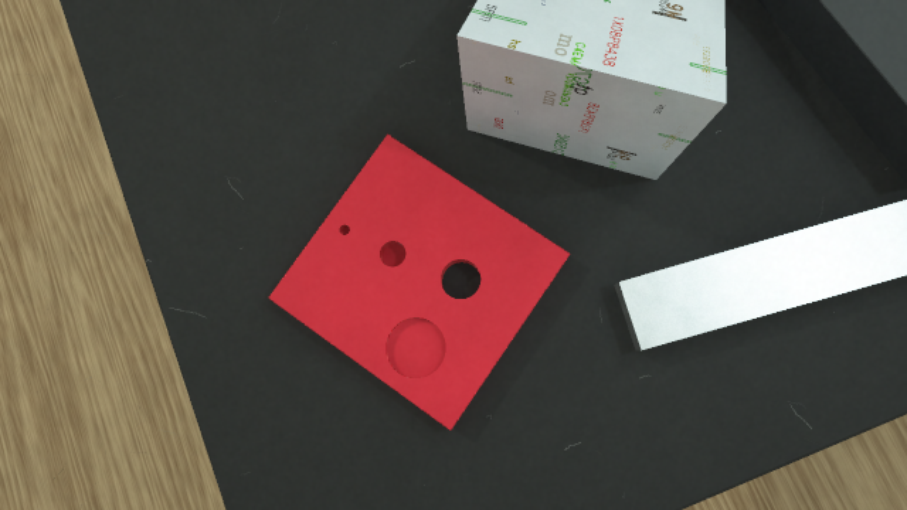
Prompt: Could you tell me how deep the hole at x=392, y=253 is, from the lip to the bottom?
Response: 0.9 cm

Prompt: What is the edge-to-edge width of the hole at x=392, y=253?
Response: 1.4 cm

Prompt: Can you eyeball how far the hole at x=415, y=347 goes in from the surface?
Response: 0.4 cm

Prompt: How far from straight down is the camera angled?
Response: 10 deg

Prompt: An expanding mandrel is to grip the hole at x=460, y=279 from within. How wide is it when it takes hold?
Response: 2.1 cm

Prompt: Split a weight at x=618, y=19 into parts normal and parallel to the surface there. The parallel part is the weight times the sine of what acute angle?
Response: 33 deg

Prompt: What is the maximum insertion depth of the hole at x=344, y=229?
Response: 0.6 cm

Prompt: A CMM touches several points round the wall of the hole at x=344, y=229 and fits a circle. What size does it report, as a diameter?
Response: 0.6 cm

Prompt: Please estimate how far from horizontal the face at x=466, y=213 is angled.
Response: 0 deg

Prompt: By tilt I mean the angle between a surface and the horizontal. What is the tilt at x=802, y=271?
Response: 0 deg

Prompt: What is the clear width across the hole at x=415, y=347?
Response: 3.0 cm

